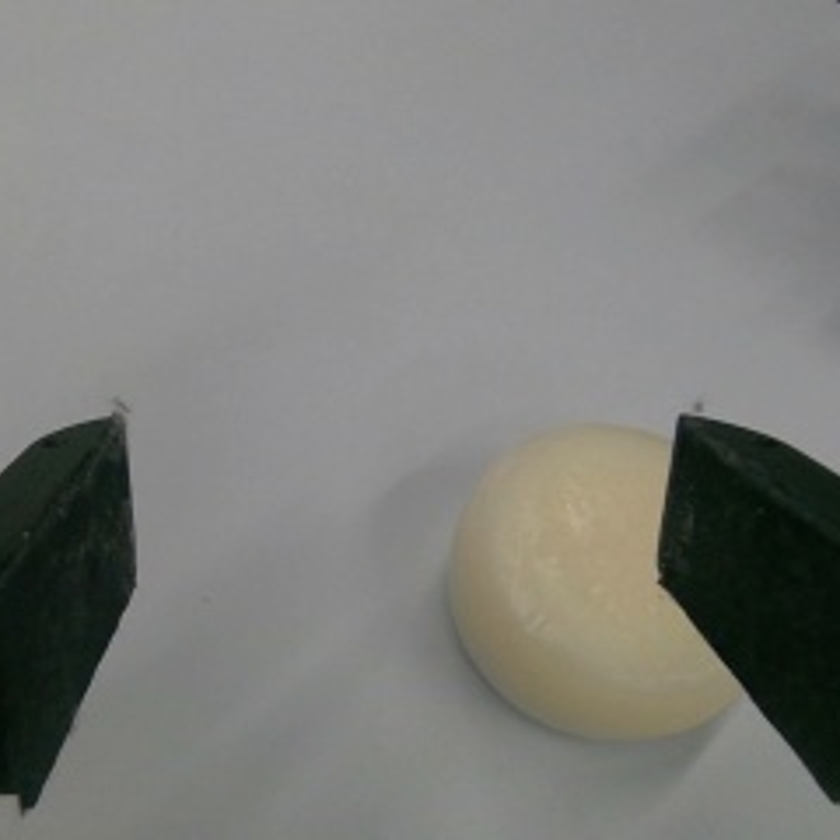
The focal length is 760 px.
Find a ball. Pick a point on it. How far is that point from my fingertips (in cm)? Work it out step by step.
Where the fingertips would meet: pixel (383, 470), depth ≈ 11.4 cm
Ball: pixel (579, 582), depth ≈ 14.9 cm
Ahead = object depth - fingertip depth = 14.9 - 11.4 = 3.5 cm
Right of the fingertips ≈ 4.1 cm
Down from the fingertips ≈ 2.4 cm
Distance = √(ahead² + right² + down²) = √(3.5² + 4.1² + 2.4²) = 5.9 cm
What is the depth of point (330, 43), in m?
0.332
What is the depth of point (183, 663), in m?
0.172
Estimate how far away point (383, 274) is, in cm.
24.7
